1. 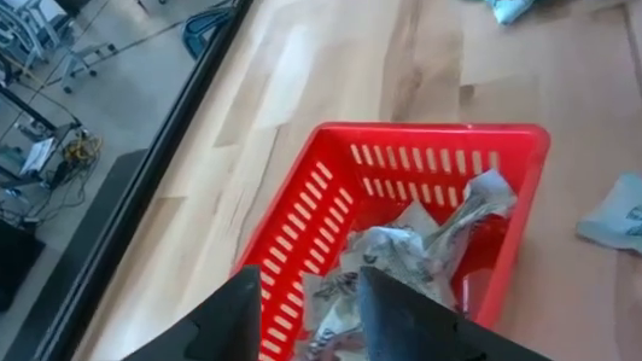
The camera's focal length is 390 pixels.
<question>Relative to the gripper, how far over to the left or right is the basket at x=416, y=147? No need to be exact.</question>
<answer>Should be 0.06 m right.</answer>
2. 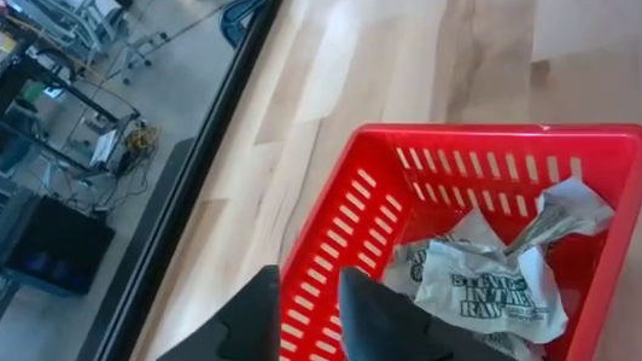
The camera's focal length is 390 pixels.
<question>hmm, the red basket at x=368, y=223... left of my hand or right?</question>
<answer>Right, that's it.</answer>
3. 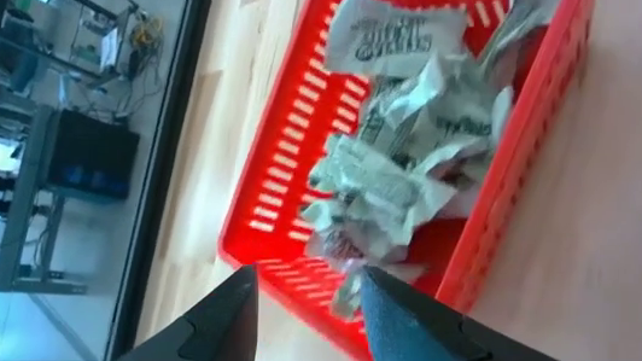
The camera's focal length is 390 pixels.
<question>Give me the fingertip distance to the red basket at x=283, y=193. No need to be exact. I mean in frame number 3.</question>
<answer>That's about 0.10 m.</answer>
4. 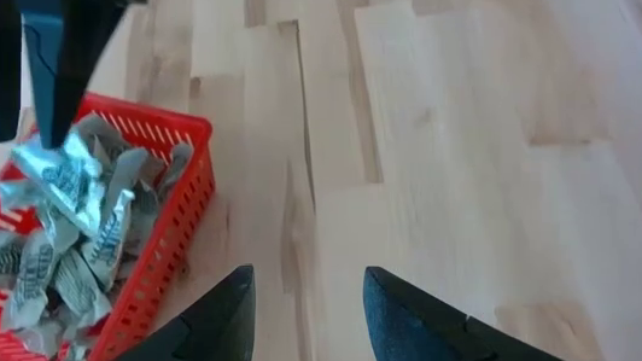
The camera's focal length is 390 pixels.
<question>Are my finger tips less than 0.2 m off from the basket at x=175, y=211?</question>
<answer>yes</answer>
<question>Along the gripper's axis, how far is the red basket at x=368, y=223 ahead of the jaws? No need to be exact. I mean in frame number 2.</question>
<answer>0.09 m in the pointing direction.</answer>
